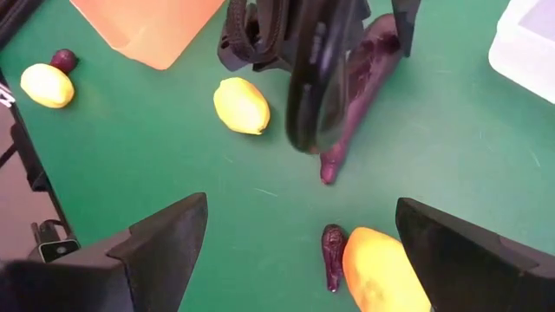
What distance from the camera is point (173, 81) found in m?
0.358

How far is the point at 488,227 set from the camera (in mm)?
225

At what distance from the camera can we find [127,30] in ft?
1.313

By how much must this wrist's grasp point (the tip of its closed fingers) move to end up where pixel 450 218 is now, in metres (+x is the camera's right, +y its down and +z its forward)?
(0.042, 0.000, -0.024)

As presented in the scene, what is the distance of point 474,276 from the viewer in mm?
70

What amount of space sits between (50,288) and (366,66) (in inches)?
9.87

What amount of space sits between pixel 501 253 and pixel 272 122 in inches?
9.97

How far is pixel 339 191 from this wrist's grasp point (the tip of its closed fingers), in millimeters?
167

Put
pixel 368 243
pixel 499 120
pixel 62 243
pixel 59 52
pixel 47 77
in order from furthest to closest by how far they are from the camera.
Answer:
pixel 59 52 > pixel 47 77 > pixel 62 243 > pixel 499 120 > pixel 368 243

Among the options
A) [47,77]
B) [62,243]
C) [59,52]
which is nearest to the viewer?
[62,243]

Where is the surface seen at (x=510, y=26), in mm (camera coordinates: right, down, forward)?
(158, -90, 191)

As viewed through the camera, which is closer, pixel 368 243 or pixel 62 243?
pixel 368 243

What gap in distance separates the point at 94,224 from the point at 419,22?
441 mm

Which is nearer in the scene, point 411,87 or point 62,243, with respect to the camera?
point 411,87

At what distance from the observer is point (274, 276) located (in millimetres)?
274

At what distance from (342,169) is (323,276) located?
10.1 centimetres

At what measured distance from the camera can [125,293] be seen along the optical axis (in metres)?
0.058

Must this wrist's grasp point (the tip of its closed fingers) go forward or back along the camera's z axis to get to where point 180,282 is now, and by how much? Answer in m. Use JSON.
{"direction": "back", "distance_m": 0.025}

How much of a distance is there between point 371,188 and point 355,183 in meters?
0.015

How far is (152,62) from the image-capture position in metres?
0.339

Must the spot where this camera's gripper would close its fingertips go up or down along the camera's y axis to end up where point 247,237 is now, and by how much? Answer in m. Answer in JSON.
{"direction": "down", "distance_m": 0.064}

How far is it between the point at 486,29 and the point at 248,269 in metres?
0.319

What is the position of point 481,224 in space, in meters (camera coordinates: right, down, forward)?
(0.165, 0.055, 0.227)

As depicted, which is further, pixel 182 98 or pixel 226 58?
pixel 182 98

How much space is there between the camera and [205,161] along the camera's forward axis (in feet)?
1.056

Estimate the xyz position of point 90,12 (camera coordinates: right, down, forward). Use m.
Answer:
(-0.242, -0.187, 0.358)

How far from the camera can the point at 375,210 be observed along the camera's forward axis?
255 millimetres
